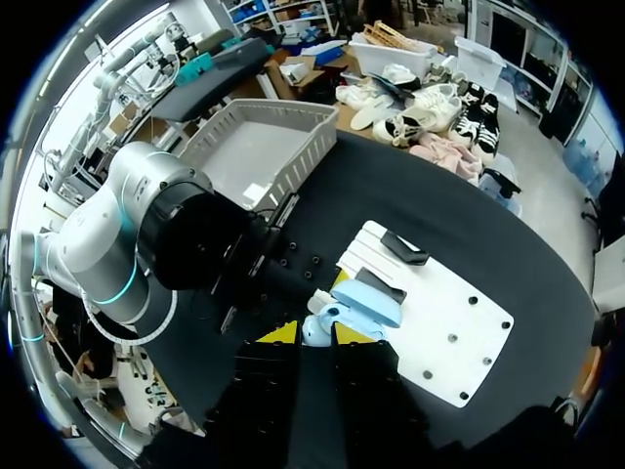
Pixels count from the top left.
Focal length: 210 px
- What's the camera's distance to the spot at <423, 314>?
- 241 millimetres.
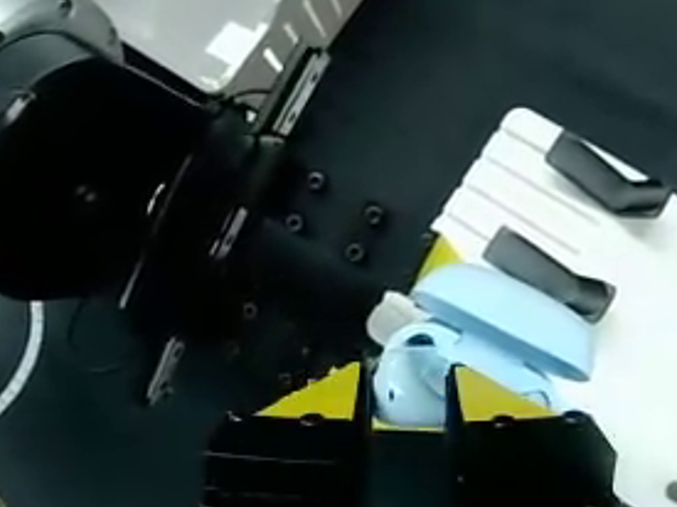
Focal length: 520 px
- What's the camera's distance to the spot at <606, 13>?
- 278 millimetres.
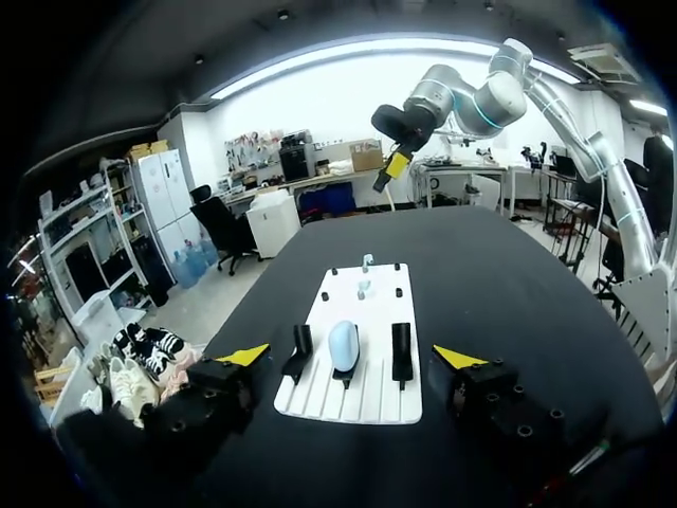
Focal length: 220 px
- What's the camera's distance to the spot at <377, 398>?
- 202 millimetres.
